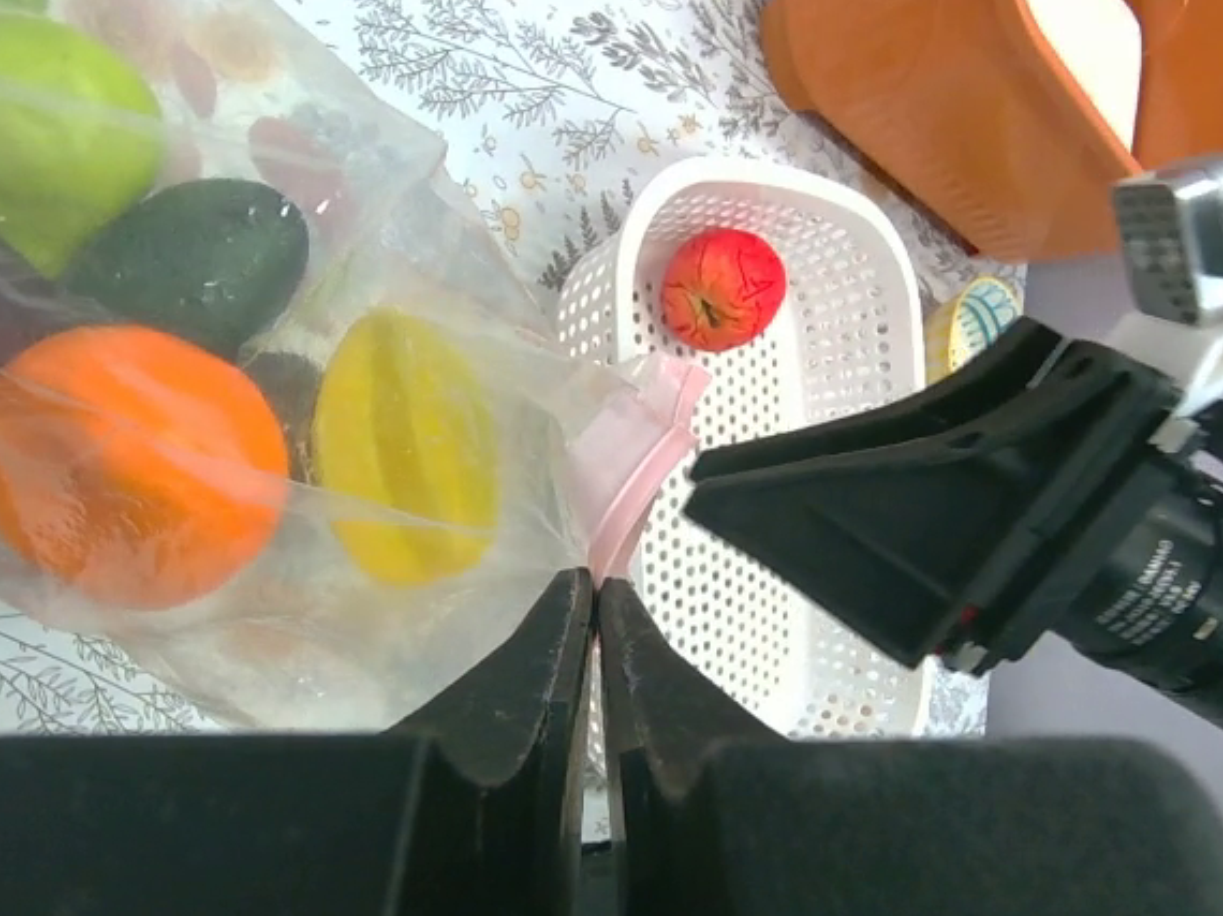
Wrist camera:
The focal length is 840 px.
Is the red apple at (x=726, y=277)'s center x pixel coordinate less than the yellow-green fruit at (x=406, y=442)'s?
No.
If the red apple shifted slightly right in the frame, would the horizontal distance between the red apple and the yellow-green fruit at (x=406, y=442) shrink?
No.
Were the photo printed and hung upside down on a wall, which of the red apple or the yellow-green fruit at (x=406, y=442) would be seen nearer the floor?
The red apple.
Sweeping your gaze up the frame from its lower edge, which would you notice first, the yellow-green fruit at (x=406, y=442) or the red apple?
The yellow-green fruit.
